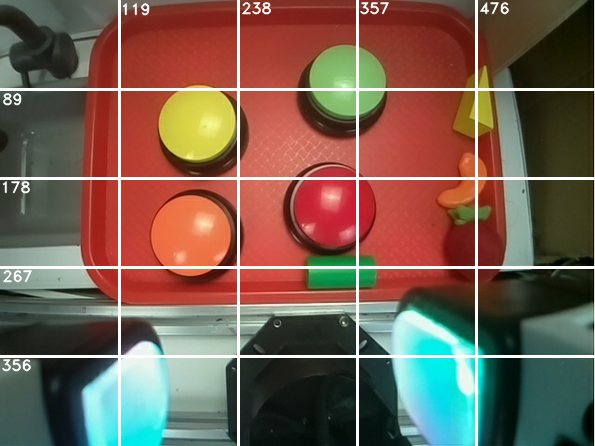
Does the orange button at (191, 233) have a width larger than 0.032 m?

Yes

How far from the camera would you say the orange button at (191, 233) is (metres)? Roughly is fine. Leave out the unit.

0.26

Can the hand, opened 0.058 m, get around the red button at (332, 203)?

No

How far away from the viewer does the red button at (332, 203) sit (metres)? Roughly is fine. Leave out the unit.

0.26

